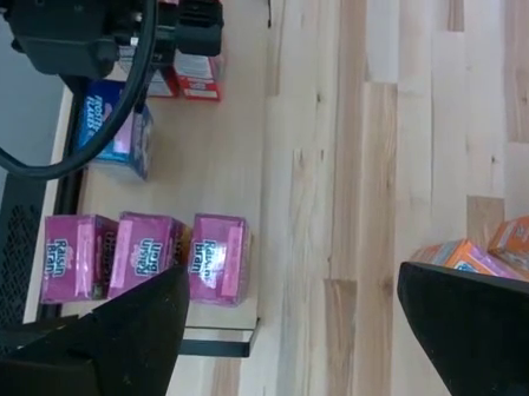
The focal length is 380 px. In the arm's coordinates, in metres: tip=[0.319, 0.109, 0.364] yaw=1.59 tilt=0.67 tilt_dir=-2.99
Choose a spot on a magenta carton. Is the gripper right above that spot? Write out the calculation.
Magenta carton: pixel (79, 235)
Going straight down, the gripper lands at: (301, 325)
Error right in the image ~ -0.181 m
Error up in the image ~ 0.068 m
Image right, in the arm's axes = (cos(yaw), sin(yaw)) = (cos(1.59), sin(1.59)) = (-0.019, 1.000)
Image up, in the arm's axes = (-sin(yaw), cos(yaw)) = (-1.000, -0.019)
Move = error right * image right + error up * image up = -0.181 * (-0.019, 1.000) + 0.068 * (-1.000, -0.019) = (-0.065, -0.182) m
Goal = tip + move = (0.319, 0.109) + (-0.065, -0.182) = (0.254, -0.073) m
Length of the move = sqrt((-0.065)**2 + (-0.182)**2) = 0.193 m
Lined up (within 0.02 m)? 0.193 >= 0.02, so no
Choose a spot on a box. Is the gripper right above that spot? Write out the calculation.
Box: pixel (152, 235)
Going straight down, the gripper lands at: (301, 325)
Error right in the image ~ -0.119 m
Error up in the image ~ 0.068 m
Image right, in the arm's axes = (cos(yaw), sin(yaw)) = (cos(1.59), sin(1.59)) = (-0.019, 1.000)
Image up, in the arm's axes = (-sin(yaw), cos(yaw)) = (-1.000, -0.019)
Move = error right * image right + error up * image up = -0.119 * (-0.019, 1.000) + 0.068 * (-1.000, -0.019) = (-0.066, -0.120) m
Goal = tip + move = (0.319, 0.109) + (-0.066, -0.120) = (0.253, -0.011) m
Length of the move = sqrt((-0.066)**2 + (-0.120)**2) = 0.137 m
Lined up (within 0.02 m)? 0.137 >= 0.02, so no
